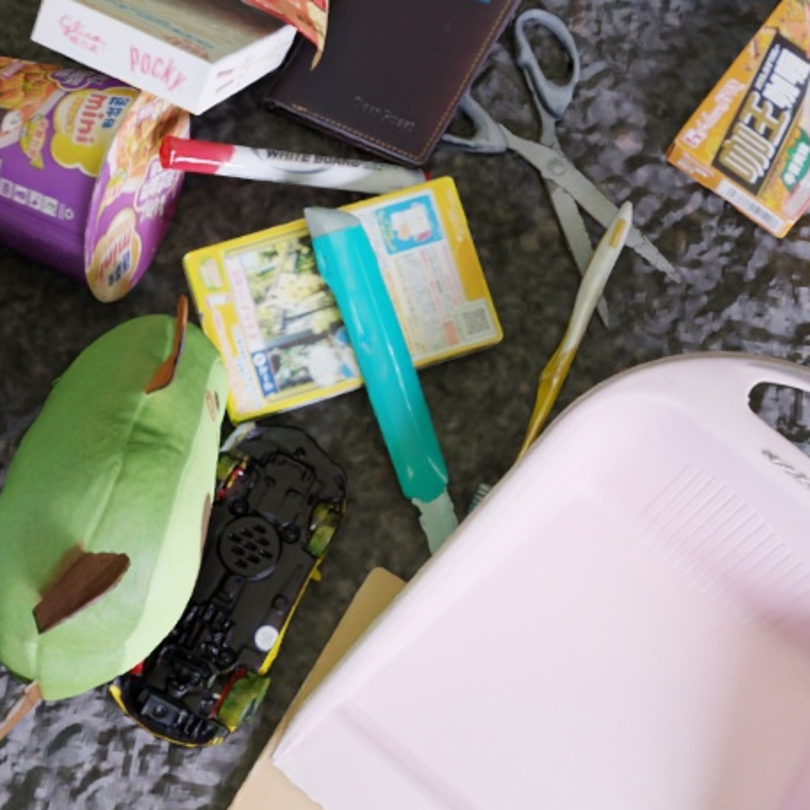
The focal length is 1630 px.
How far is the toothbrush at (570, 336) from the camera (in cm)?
80.5
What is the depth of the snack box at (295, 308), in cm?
80.0
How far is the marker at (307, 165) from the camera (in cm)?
80.1
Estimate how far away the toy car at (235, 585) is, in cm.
75.7
